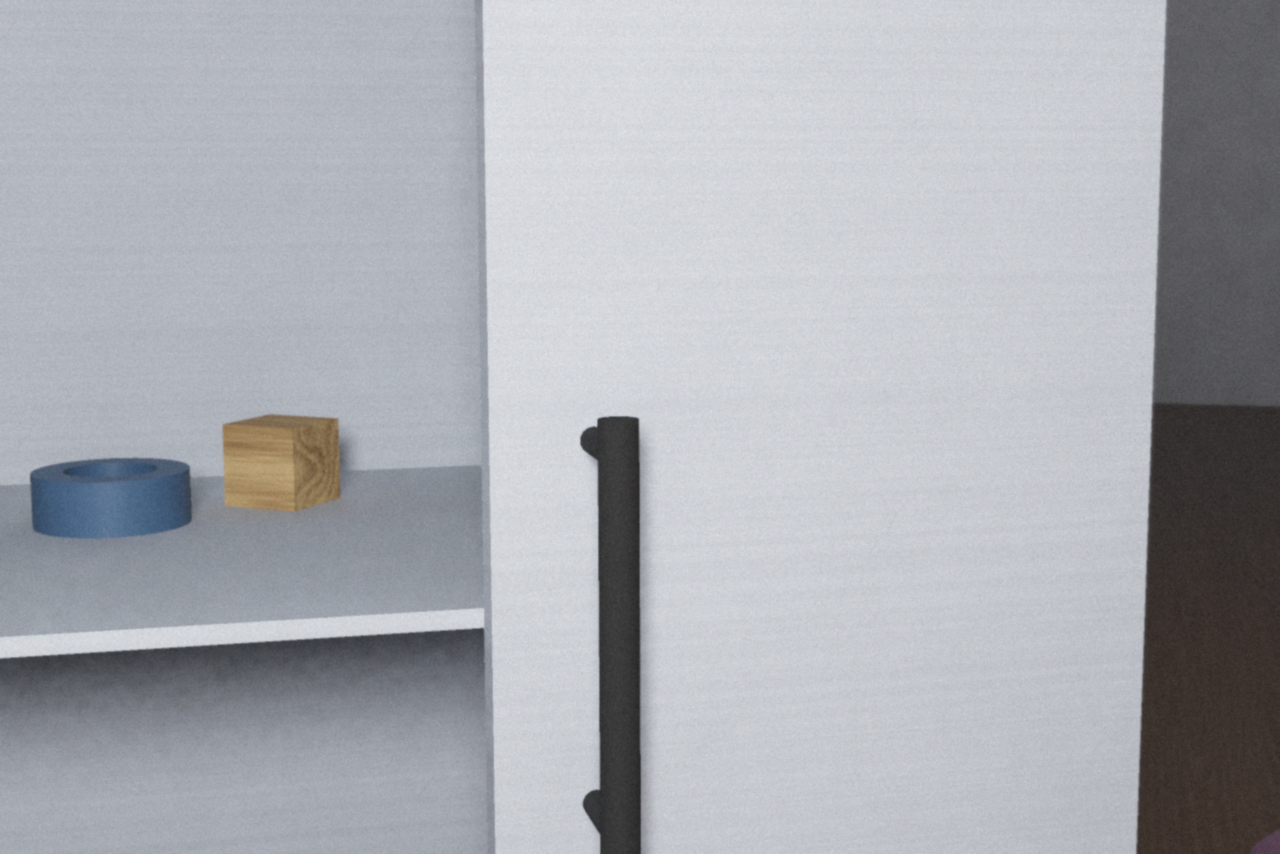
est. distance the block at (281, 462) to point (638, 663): 23.1 cm
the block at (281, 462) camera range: 67.6 cm
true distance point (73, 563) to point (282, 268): 19.5 cm
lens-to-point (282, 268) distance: 75.0 cm
